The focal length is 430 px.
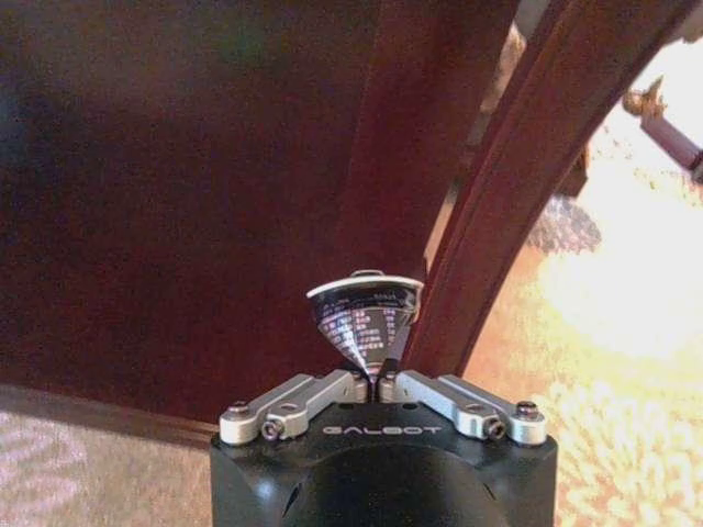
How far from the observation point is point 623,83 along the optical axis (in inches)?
11.34

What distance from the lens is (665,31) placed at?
0.261 meters

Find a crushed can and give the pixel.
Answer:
(366, 318)
